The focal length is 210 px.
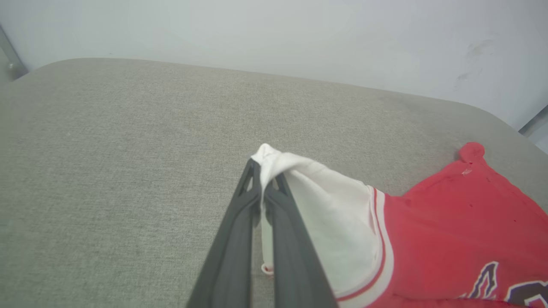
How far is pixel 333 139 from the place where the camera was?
30.2cm

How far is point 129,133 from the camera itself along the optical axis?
0.253m

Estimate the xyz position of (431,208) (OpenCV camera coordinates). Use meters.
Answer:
(0.181, 0.069, 0.232)

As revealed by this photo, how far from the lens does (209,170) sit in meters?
0.231

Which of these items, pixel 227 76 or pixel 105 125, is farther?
pixel 227 76

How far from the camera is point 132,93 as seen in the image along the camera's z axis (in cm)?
31.9

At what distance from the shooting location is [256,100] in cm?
35.2

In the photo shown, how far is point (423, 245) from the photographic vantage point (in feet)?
0.622

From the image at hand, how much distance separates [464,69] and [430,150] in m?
0.588

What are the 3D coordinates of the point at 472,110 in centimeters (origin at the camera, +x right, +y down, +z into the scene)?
(51.0, -9.3, 51.2)

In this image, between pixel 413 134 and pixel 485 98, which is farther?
pixel 485 98

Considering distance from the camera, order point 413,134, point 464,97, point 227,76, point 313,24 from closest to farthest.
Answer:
point 413,134 → point 227,76 → point 313,24 → point 464,97

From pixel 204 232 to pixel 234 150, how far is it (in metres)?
0.104

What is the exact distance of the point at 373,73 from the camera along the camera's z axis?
664mm

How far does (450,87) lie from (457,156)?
21.88 inches

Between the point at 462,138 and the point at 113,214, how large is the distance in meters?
0.532

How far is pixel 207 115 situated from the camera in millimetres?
300
